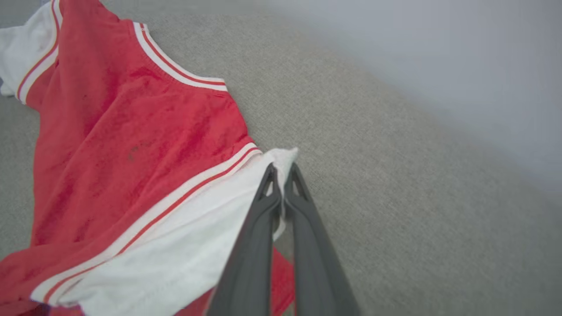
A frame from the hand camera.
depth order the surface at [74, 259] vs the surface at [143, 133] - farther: surface at [143, 133]
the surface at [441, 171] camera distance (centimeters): 21.6
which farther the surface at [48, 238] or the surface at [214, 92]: surface at [214, 92]
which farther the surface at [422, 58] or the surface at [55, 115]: surface at [422, 58]
